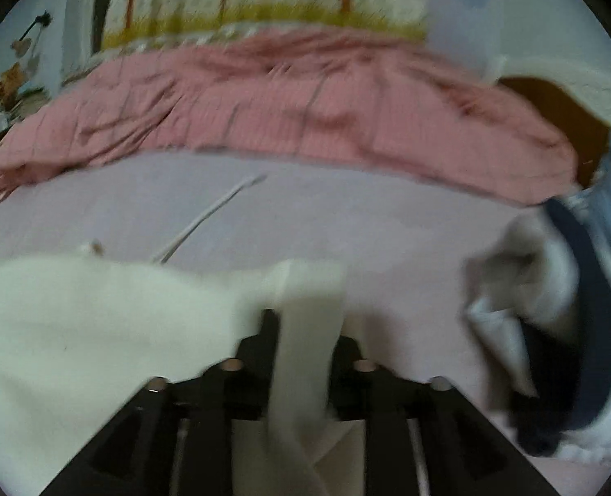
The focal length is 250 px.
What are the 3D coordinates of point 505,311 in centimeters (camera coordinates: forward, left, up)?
(12.9, -13.8, -4.3)

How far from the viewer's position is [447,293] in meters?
0.19

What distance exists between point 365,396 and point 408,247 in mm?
191

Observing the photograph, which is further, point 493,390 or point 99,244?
point 99,244

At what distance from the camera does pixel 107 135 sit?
0.35 meters

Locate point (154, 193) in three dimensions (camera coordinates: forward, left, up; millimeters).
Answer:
(282, 196, 73)

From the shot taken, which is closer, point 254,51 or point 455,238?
point 455,238

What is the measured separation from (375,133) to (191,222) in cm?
28.5

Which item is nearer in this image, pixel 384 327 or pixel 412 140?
pixel 384 327

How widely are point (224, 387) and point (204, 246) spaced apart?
0.552 ft

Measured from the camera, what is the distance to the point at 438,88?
41.9cm

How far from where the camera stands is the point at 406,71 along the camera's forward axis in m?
0.39

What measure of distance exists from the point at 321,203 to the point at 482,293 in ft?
0.62

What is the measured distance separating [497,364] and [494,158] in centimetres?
38.4

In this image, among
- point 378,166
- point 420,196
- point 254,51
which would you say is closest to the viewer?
point 420,196

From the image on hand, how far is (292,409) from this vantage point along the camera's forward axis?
85 millimetres

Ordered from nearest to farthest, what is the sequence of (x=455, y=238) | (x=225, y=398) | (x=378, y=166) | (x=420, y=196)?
(x=225, y=398) < (x=455, y=238) < (x=420, y=196) < (x=378, y=166)

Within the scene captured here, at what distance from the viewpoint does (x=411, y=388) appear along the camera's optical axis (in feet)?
0.22

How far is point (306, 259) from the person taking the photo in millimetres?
208

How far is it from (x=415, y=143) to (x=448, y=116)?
125 mm

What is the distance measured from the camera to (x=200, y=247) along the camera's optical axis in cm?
21.2

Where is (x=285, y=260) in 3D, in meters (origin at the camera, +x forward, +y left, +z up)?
(0.206, 0.016, -0.010)

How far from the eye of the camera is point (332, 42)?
43.7cm
